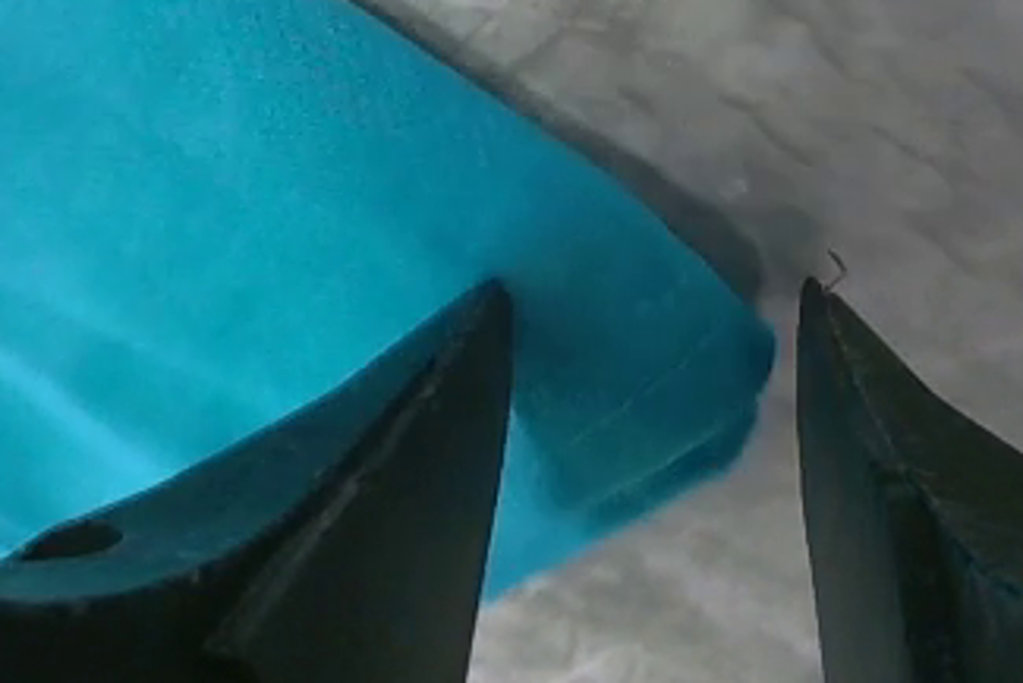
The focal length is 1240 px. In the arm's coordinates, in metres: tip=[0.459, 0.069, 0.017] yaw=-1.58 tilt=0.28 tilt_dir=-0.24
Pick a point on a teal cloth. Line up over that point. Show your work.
Teal cloth: at (48, 184)
Spot straight below the gripper: (647, 310)
Error right in the image ≈ -0.066 m
Error up in the image ≈ 0.021 m
Image right, in the arm's axes = (cos(yaw), sin(yaw)) = (cos(-1.58), sin(-1.58)) = (-0.009, -1.000)
Image up, in the arm's axes = (-sin(yaw), cos(yaw)) = (1.000, -0.009)
Move = error right · image right + error up · image up = -0.066 · (-0.009, -1.000) + 0.021 · (1.000, -0.009) = (0.022, 0.066) m
Goal = tip + move = (0.459, 0.069) + (0.022, 0.066) = (0.481, 0.135) m
Distance to move = √(0.022² + 0.066²) = 0.070 m
Lined up before moving (within 0.02 m)? 0.070 ≥ 0.02, so no
